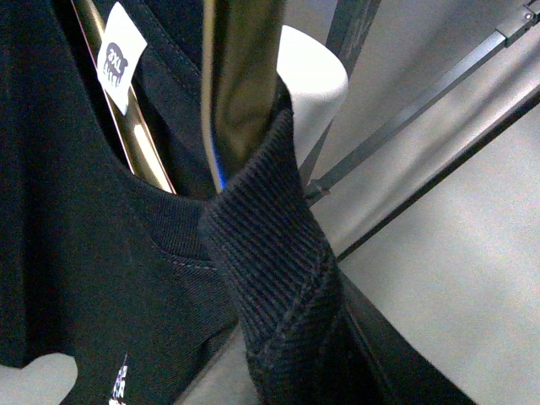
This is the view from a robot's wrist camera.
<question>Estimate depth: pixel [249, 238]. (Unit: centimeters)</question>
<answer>6.1 cm</answer>
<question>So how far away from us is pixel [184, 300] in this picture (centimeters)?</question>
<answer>9.5 cm</answer>
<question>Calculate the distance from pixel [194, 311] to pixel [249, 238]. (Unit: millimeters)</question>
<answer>42 mm</answer>
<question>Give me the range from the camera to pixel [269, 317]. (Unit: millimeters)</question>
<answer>61 mm</answer>
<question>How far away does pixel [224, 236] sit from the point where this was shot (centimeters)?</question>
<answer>6.2 cm</answer>
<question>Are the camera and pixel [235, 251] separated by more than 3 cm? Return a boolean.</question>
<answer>true</answer>
